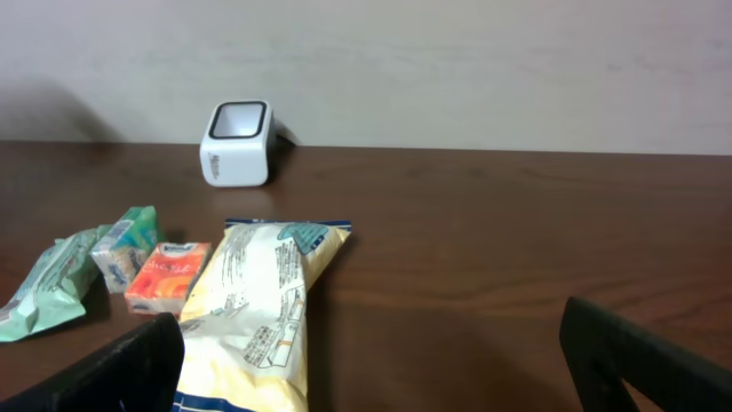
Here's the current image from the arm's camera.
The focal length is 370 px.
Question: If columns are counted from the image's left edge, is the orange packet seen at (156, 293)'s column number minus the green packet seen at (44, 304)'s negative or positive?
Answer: positive

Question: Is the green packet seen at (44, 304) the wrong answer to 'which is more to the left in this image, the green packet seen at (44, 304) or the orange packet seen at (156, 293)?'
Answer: no

